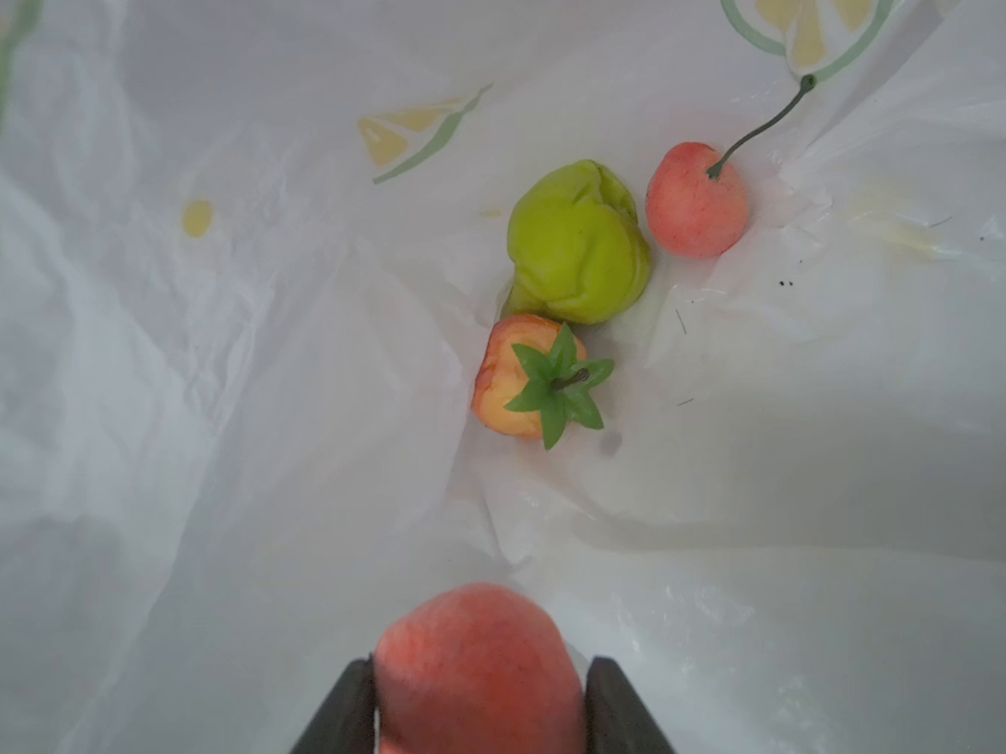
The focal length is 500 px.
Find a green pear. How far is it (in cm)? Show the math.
Position in the image: (580, 254)
Opposite edges: (507, 239), (646, 243)
Span in pixels = √((646 − 507)² + (243 − 239)²) = 139 px
Physical span ≈ 5.8 cm
Depth = focal length × physical span / span in pixels = 500 × 5.8 / 139 = 20.9 cm
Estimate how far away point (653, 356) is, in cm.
22.3
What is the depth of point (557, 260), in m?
0.21
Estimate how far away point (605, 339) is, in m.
0.24
